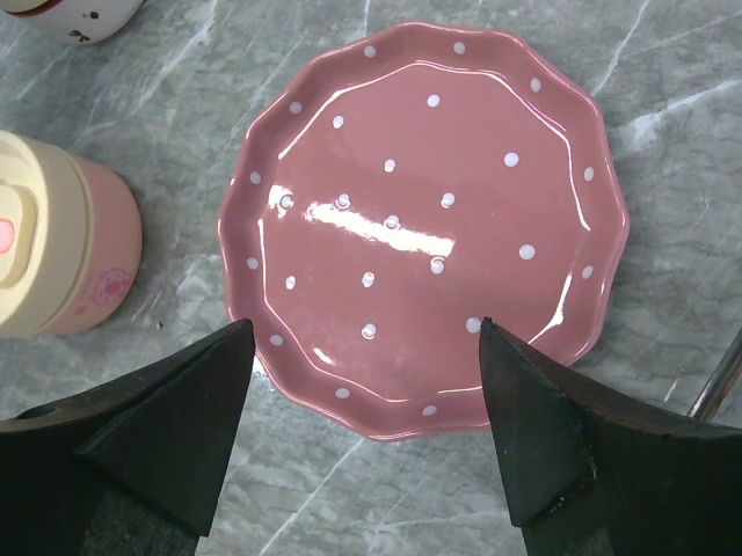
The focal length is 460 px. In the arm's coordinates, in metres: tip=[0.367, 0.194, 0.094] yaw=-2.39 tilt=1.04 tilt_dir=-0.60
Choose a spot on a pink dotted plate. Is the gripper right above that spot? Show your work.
Pink dotted plate: pixel (423, 188)
Where the gripper would land: (423, 332)
Error right in the image ≈ 0.001 m
Error up in the image ≈ 0.070 m
Image right, in the arm's axes = (cos(yaw), sin(yaw)) = (cos(-2.39), sin(-2.39)) = (-0.731, -0.683)
Image up, in the arm's axes = (-sin(yaw), cos(yaw)) = (0.683, -0.731)
Move = error right × image right + error up × image up = 0.001 × (-0.731, -0.683) + 0.070 × (0.683, -0.731) = (0.047, -0.052) m
Target = tip + move = (0.367, 0.194) + (0.047, -0.052) = (0.414, 0.142) m
Length of the move = √(0.047² + (-0.052)²) = 0.070 m
Lined up (within 0.02 m)? 0.070 ≥ 0.02, so no
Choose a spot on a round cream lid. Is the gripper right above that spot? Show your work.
Round cream lid: pixel (42, 197)
Where the gripper would land: (423, 332)
Error right in the image ≈ -0.187 m
Error up in the image ≈ 0.068 m
Image right, in the arm's axes = (cos(yaw), sin(yaw)) = (cos(-2.39), sin(-2.39)) = (-0.731, -0.683)
Image up, in the arm's axes = (-sin(yaw), cos(yaw)) = (0.683, -0.731)
Move = error right × image right + error up × image up = -0.187 × (-0.731, -0.683) + 0.068 × (0.683, -0.731) = (0.183, 0.078) m
Target = tip + move = (0.367, 0.194) + (0.183, 0.078) = (0.550, 0.272) m
Length of the move = √(0.183² + 0.078²) = 0.199 m
Lined up (within 0.02 m)? 0.199 ≥ 0.02, so no
